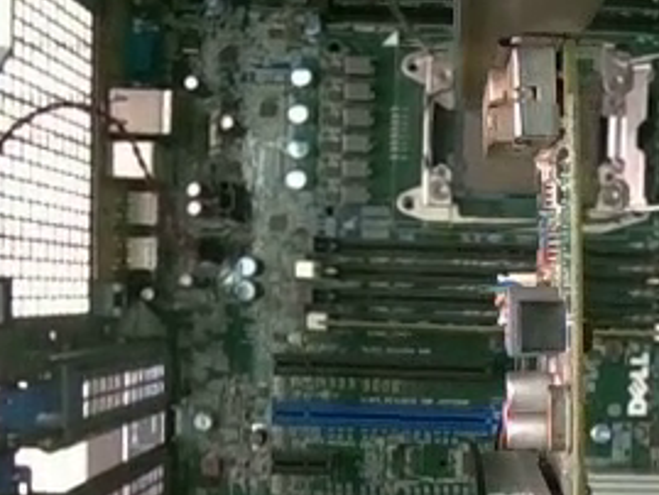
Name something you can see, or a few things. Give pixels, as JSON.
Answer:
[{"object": "gpu", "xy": [535, 476]}]

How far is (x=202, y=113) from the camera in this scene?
41.2 centimetres

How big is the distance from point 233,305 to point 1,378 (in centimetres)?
13.5

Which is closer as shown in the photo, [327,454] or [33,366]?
[33,366]

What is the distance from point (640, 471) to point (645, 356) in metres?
0.048

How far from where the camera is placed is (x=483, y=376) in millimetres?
389

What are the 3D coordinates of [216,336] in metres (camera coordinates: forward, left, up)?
(0.408, 0.045, -0.038)

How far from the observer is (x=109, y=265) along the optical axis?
39.0 cm

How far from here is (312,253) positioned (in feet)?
1.305

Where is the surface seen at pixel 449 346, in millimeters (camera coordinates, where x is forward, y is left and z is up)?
(392, -49, -41)

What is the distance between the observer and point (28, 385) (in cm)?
29.8

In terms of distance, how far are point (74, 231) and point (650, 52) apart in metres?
0.234

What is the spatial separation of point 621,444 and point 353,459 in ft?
0.364

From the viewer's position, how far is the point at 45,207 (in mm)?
341

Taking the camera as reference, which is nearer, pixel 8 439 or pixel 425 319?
pixel 8 439

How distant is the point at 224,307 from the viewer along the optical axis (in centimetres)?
40.8

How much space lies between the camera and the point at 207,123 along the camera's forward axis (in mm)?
411

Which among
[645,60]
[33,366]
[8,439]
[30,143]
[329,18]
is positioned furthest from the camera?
[329,18]
